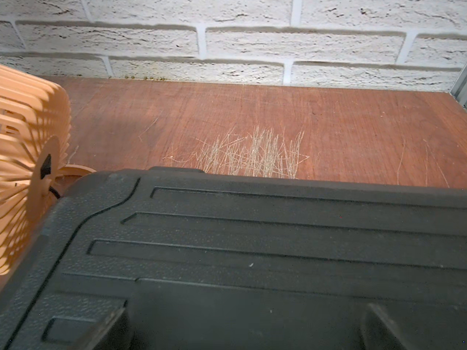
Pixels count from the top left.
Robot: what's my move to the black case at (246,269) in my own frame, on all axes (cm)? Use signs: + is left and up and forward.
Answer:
(0.2, 0.0, 2.5)
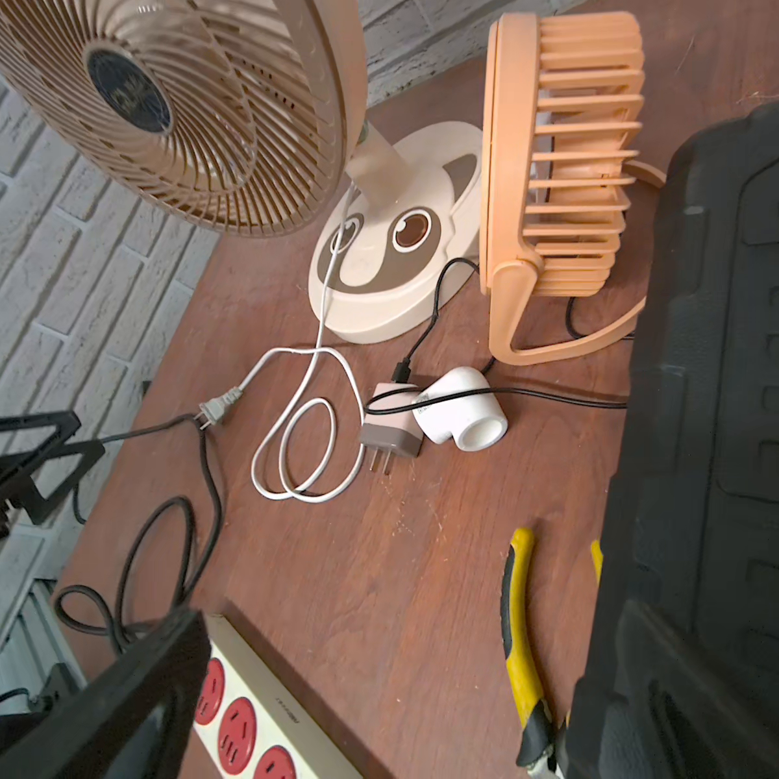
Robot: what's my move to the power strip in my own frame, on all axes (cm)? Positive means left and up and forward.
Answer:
(9.6, -21.3, 8.6)
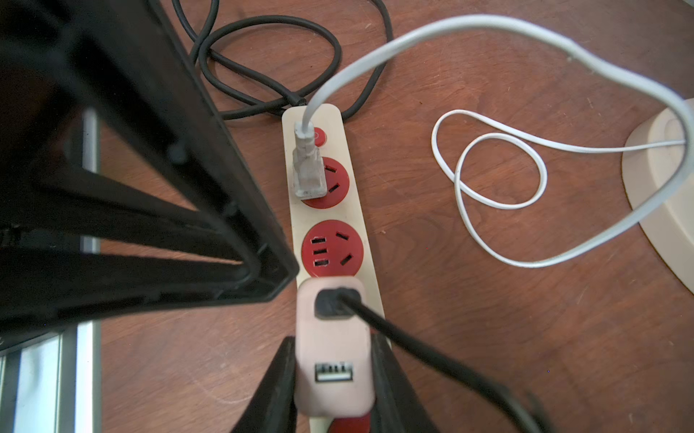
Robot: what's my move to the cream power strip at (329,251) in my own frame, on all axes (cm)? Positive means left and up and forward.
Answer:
(0.5, 0.6, 5.5)
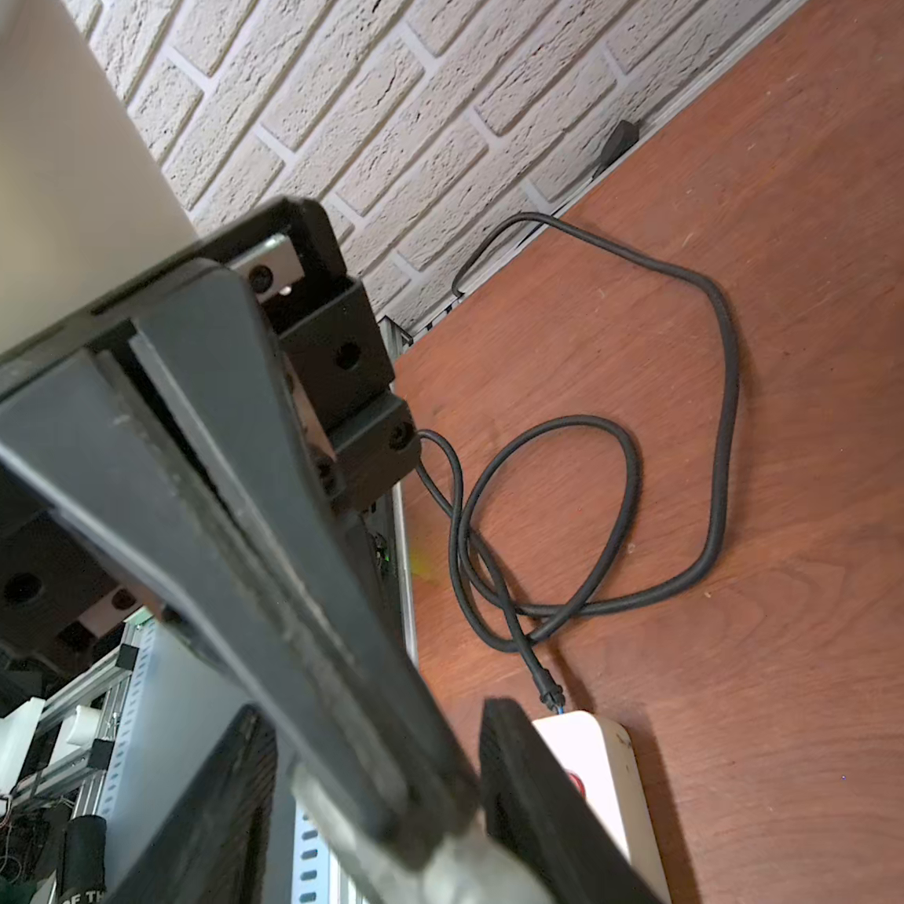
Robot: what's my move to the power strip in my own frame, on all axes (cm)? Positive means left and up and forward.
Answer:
(-9.4, -14.1, 9.8)
